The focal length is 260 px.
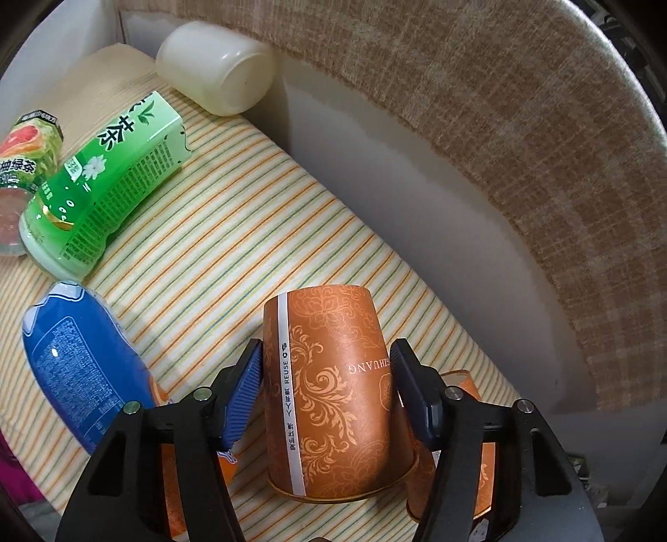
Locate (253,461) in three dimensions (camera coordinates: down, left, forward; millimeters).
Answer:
(107, 44, 118)

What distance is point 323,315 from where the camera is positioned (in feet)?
0.315

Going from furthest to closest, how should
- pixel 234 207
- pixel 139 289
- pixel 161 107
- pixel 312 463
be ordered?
1. pixel 234 207
2. pixel 139 289
3. pixel 161 107
4. pixel 312 463

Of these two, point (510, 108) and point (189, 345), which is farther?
point (189, 345)

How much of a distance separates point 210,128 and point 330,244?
13.6cm

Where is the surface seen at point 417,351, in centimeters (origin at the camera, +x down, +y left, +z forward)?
(4.9, -6.0, 15.9)

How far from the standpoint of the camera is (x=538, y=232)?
0.368 ft

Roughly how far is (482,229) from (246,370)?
0.157 meters

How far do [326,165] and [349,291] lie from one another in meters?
0.138

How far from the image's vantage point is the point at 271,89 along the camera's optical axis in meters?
0.166

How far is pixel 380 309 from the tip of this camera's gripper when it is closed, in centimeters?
4.7

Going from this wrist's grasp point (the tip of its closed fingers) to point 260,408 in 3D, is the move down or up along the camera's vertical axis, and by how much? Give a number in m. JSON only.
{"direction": "down", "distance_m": 0.038}

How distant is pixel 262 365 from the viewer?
4.11 inches

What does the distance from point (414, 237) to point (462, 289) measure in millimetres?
62

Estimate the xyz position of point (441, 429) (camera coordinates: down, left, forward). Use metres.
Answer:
(0.045, -0.034, 0.062)

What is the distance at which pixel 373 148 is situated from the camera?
0.519ft

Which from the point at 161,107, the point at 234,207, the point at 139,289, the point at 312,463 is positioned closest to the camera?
the point at 312,463

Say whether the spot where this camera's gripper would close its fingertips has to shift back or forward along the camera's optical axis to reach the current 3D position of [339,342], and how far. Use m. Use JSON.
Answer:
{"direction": "back", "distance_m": 0.038}

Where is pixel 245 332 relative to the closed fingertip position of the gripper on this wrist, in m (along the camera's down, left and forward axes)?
(-0.005, 0.048, 0.008)

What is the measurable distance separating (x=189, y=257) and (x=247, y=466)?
5.12 inches

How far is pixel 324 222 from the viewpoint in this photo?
0.545ft

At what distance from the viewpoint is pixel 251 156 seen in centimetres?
16.5

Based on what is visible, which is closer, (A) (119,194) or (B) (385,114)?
(A) (119,194)

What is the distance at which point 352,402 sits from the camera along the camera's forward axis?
0.081 meters

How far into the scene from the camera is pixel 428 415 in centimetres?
6.5

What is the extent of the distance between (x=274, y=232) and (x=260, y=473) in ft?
0.492
